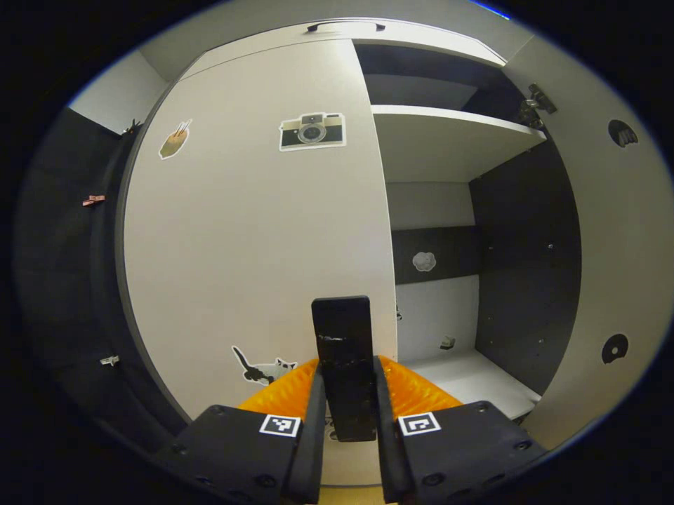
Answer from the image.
### Estimate how far from the lens the shelf @ <453, 137> is.
Options: 321 mm | 147 mm | 217 mm | 100 mm
217 mm

### Give me the depth of the spot at pixel <470, 341>.
Options: 418 mm | 912 mm
418 mm

### Ranking the spot at pixel <258, 381> and the spot at pixel <481, 339> by distance from the camera, which comes out farther?
Options: the spot at pixel <481, 339> | the spot at pixel <258, 381>
the spot at pixel <481, 339>

### Let me know the depth of the spot at pixel <280, 249>.
Options: 142 mm | 71 mm | 286 mm | 574 mm
142 mm

### Estimate the distance from the camera to the spot at pixel <479, 254>.
Options: 401 mm | 579 mm
401 mm

### Determine whether the spot at pixel <192, 226> is located at a distance greater than 60 mm from the camera.
Options: No | Yes
Yes

